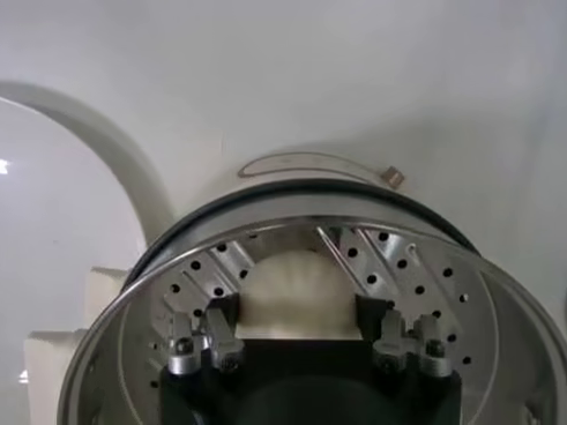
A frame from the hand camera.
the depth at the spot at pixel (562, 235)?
43.1 cm.
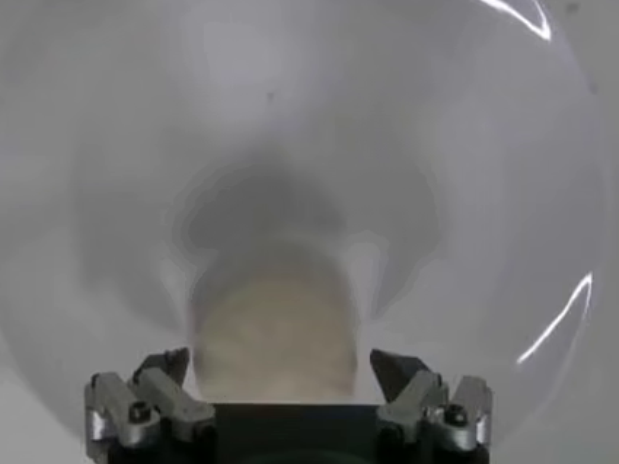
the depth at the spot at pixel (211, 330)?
23.9 cm.
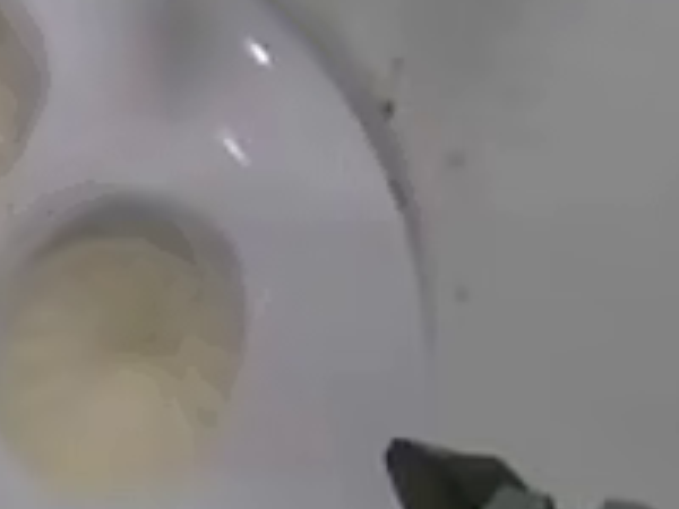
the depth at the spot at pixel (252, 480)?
37.5 cm.
